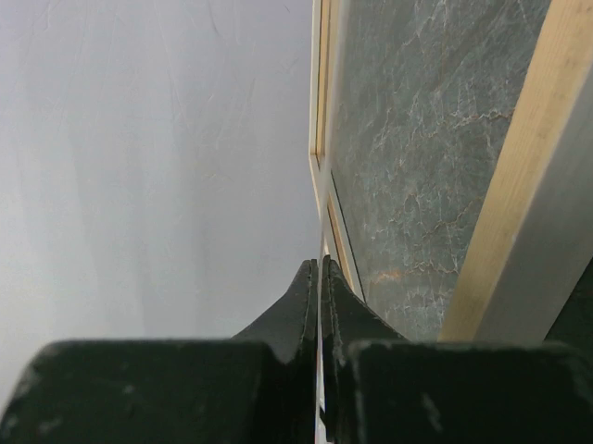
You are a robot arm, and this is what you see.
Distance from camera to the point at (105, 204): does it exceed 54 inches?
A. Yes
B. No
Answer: B
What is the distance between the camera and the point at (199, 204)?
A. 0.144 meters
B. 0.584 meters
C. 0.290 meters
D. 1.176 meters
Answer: B
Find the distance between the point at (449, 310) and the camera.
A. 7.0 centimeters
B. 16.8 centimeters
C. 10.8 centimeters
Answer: C
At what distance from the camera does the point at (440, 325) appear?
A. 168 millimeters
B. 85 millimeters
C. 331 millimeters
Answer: A
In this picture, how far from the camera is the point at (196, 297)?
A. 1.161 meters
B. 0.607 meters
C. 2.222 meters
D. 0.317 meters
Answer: B
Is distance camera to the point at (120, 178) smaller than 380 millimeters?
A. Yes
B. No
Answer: B
